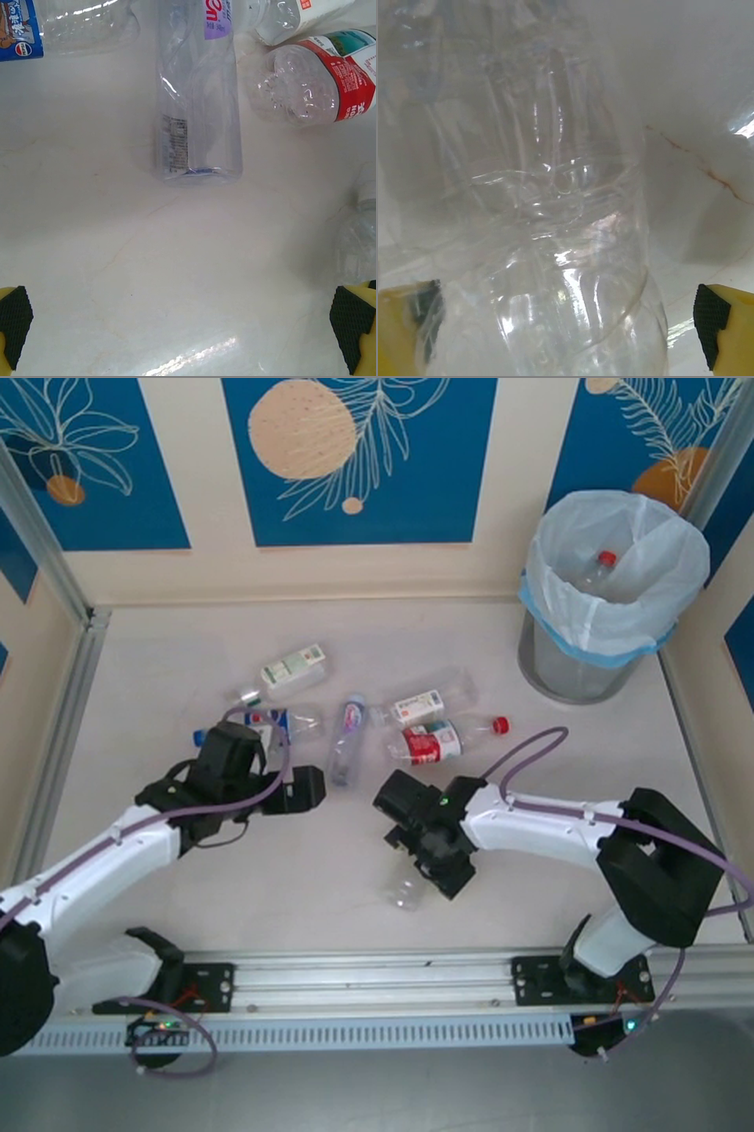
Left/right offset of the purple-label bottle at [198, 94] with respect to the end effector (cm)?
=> 1.3 to the right
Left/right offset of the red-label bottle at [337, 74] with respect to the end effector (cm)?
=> 12.4 to the right
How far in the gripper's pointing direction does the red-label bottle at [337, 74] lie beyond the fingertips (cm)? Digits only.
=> 18.3
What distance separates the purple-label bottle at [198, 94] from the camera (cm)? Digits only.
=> 19.5
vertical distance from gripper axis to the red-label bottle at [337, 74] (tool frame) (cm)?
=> 4.8 up
